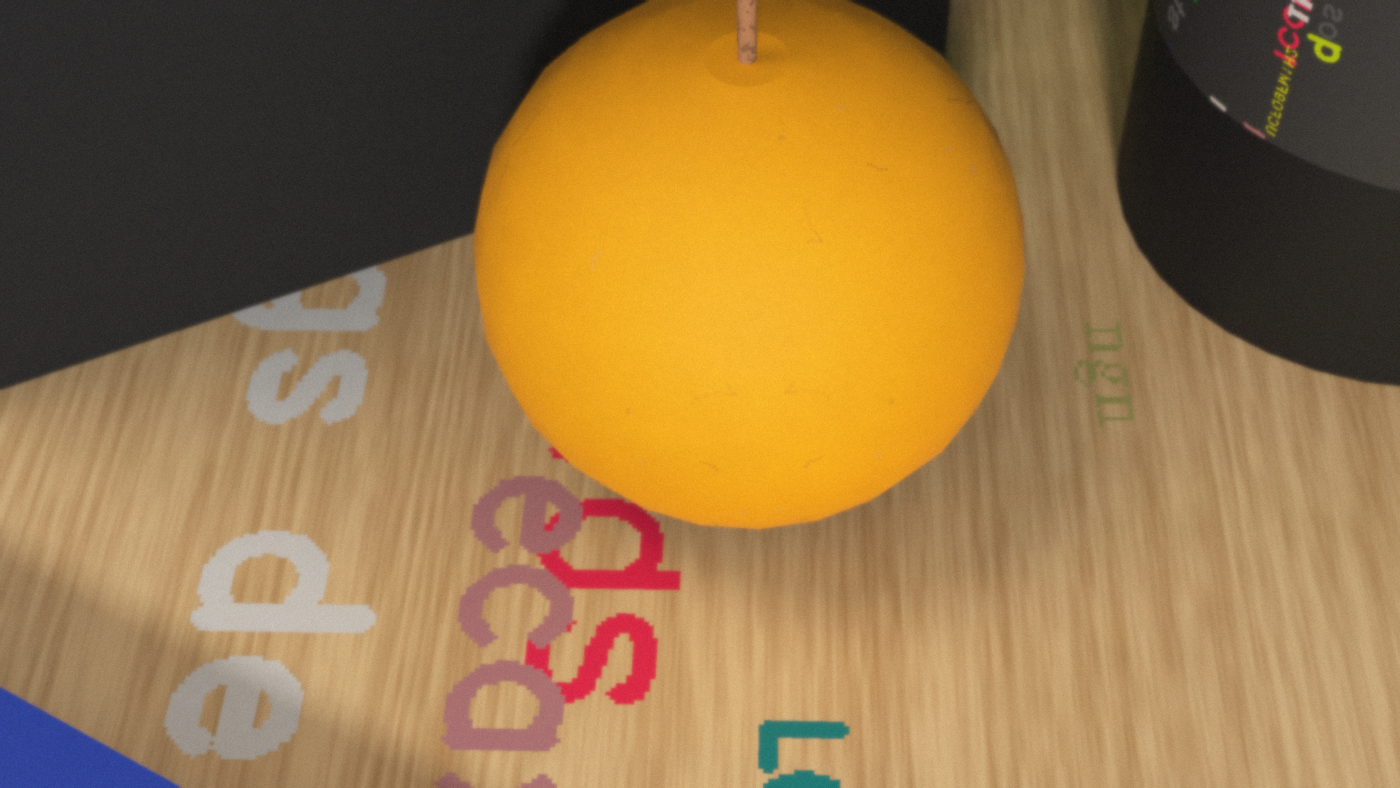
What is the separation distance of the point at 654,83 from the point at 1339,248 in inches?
4.33

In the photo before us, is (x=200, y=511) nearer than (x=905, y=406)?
No

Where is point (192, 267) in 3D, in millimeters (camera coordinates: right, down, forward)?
(-82, -20, 306)

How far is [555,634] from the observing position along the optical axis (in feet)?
0.895

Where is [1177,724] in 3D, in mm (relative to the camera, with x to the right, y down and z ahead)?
(66, 45, 261)

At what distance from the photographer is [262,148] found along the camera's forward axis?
295mm

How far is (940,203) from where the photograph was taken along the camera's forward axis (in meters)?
0.242

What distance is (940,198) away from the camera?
0.242 meters

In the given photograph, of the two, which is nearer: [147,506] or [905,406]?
[905,406]

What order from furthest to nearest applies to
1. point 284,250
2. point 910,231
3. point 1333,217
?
point 284,250 → point 1333,217 → point 910,231

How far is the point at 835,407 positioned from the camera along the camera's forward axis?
24.1 centimetres

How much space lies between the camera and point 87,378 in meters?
0.307

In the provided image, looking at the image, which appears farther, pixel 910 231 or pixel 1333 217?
pixel 1333 217

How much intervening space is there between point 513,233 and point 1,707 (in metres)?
0.093

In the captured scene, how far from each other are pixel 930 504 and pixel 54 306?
14.0 cm

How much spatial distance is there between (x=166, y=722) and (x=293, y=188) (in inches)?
3.47

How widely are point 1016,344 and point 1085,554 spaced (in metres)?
0.042

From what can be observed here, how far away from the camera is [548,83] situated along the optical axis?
0.257m

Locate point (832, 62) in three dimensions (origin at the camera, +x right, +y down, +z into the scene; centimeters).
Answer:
(1.7, -4.3, 24.5)

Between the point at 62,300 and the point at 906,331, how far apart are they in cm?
14.0

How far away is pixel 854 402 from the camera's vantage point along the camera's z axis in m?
0.241

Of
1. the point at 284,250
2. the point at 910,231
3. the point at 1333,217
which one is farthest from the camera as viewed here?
the point at 284,250

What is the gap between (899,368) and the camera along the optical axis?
9.51 inches
